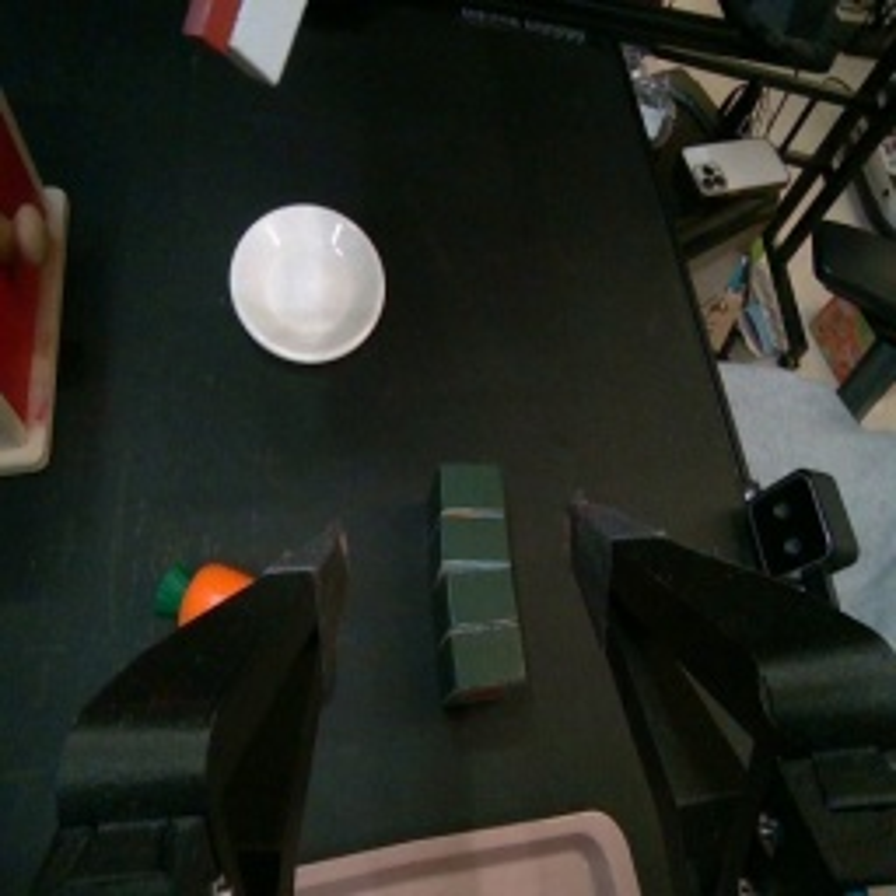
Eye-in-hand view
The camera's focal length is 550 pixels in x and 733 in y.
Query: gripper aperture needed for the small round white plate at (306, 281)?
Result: 9.5 cm
